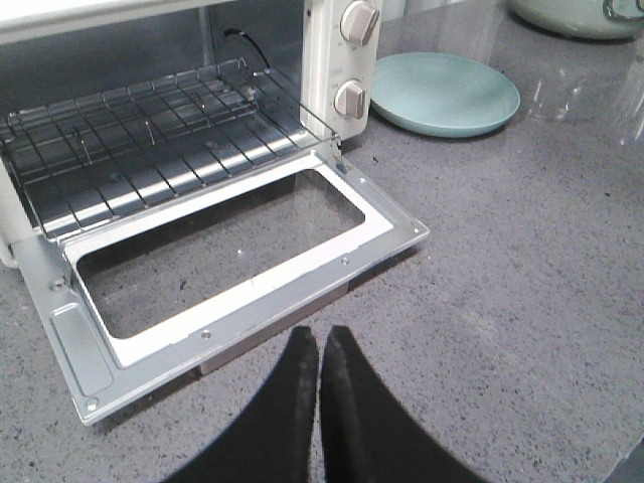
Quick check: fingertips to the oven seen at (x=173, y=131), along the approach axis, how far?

About 0.405 m.

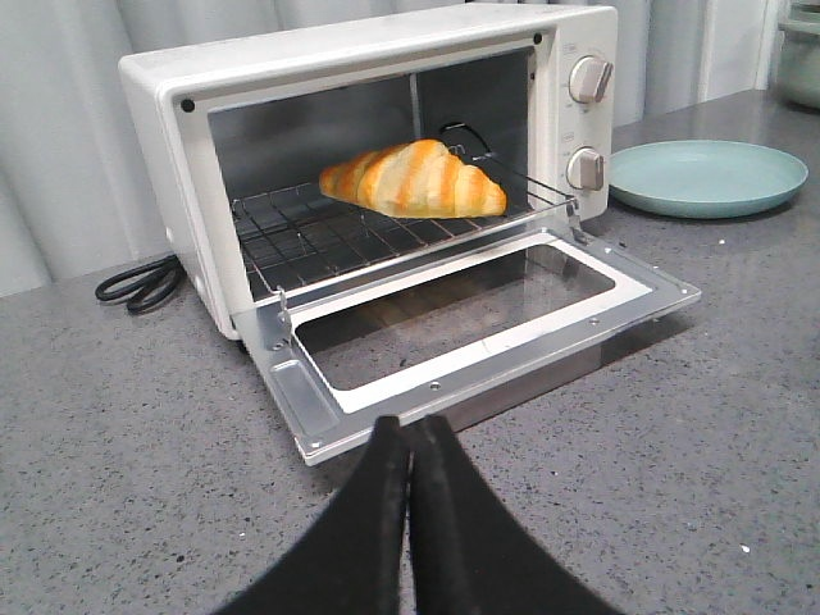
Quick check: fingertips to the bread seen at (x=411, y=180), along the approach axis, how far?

About 0.366 m.

